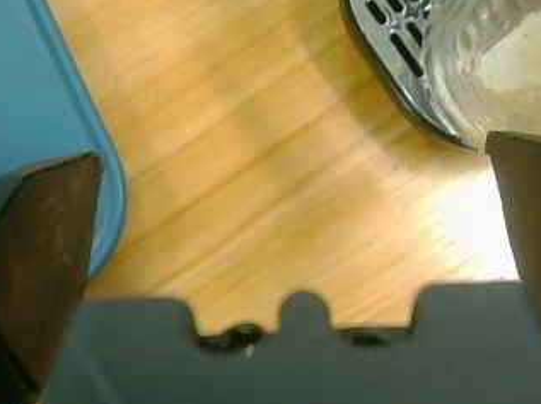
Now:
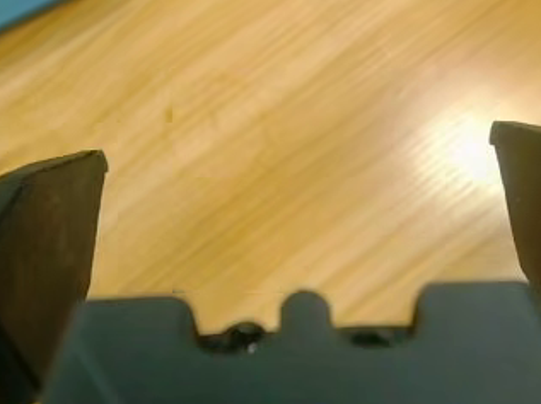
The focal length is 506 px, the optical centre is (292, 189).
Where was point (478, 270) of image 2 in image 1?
out of view
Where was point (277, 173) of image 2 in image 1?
out of view
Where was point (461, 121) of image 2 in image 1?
out of view
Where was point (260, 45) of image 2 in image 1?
hidden
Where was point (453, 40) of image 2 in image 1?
out of view
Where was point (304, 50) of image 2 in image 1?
hidden
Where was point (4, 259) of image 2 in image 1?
on the gripper
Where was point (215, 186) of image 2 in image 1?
out of view
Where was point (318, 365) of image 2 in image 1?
on the gripper
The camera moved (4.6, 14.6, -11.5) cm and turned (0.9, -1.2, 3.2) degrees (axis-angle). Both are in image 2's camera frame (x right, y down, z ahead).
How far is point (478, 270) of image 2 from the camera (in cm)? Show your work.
In image 1: out of view, so can't triangulate
Depth ≈ 27.7 cm
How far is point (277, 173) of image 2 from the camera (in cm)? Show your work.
In image 1: out of view, so can't triangulate
Depth ≈ 27.4 cm
